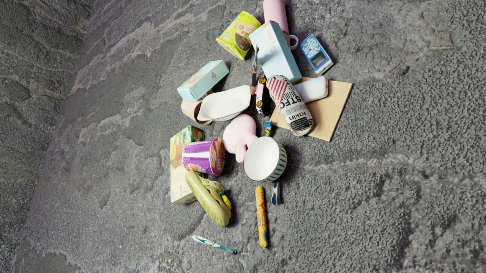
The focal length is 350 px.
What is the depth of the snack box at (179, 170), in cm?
112.5
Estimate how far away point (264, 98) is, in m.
0.956
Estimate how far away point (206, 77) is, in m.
1.127
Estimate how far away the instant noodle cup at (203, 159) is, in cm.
101.4
